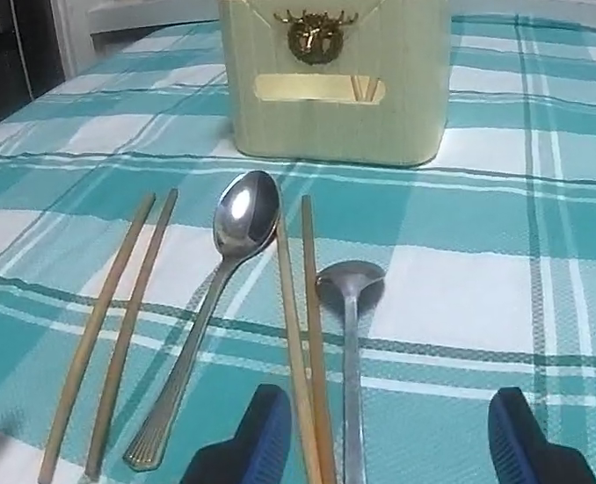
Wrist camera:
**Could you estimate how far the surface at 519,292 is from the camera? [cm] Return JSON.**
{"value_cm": 25.5}

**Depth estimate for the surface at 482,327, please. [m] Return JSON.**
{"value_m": 0.239}

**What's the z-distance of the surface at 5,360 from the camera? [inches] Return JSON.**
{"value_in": 9.9}

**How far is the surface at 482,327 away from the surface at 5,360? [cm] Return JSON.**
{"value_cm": 24.3}

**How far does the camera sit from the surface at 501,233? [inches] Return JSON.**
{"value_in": 11.7}

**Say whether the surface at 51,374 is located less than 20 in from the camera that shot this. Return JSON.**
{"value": true}

